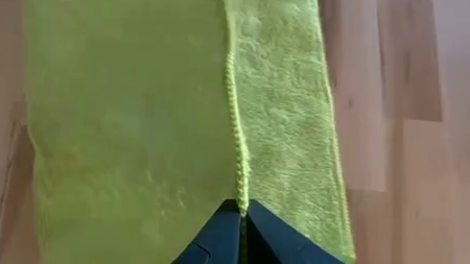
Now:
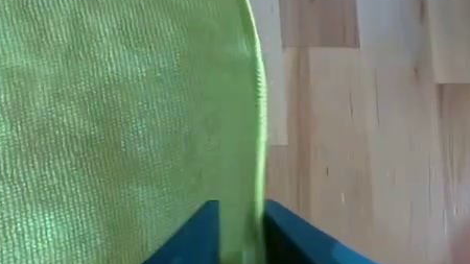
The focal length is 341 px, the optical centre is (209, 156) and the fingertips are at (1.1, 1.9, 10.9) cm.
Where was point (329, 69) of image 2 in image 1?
[419, 137]
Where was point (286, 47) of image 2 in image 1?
[385, 119]
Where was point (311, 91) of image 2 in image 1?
[405, 153]
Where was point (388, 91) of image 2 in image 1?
[466, 158]
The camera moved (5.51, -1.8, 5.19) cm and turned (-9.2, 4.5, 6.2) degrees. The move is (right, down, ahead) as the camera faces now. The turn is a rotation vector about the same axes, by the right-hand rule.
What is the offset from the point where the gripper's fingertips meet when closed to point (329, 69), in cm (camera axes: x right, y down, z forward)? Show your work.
Same point in image 1: (419, 137)
Lens distortion: small
Corrected for the turn = (419, 137) rotated by (9.2, -4.5, -6.2) degrees = (383, 62)
Shift in x = 383 - 329 = 54 px
Pixels from centre = 383 - 209 = 174 px
Depth = (focal length * move right - pixels from centre * move ahead) / shift = (341 * 5.51 - 174 * 5.19) / 54 = (1878.91 - 903.06) / 54 = 975.85 / 54 = 18.1 cm
Right of the camera = (x - centre x) * depth / focal length = (329 - 209) * 18.1 / 341 = 6.4 cm
Down from the camera = (y - centre y) * depth / focal length = (69 - 156) * 18.1 / 341 = -4.6 cm
Offset = (right, down, depth) - fingertips = (6.4, -4.6, 18.1) - (1.1, 1.9, 10.9) = (5.3, -6.5, 7.2) cm
If I closed now, would that point be between the fingertips? no
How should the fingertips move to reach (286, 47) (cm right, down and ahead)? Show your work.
Same point in image 1: (385, 119)
Lens distortion: small
Corrected for the turn = (385, 119) rotated by (9.2, -4.5, -6.2) degrees = (350, 47)
Shift in x = 350 - 286 = 64 px
Pixels from centre = 350 - 209 = 141 px
Depth = (focal length * move right - pixels from centre * move ahead) / shift = (341 * 5.51 - 141 * 5.19) / 64 = (1878.91 - 731.79) / 64 = 1147.12 / 64 = 17.9 cm
Right of the camera = (x - centre x) * depth / focal length = (286 - 209) * 17.9 / 341 = 4.0 cm
Down from the camera = (y - centre y) * depth / focal length = (47 - 156) * 17.9 / 341 = -5.7 cm
Offset = (right, down, depth) - fingertips = (4.0, -5.7, 17.9) - (1.1, 1.9, 10.9) = (2.9, -7.6, 7.0) cm
If I closed now, would that point be between the fingertips? no
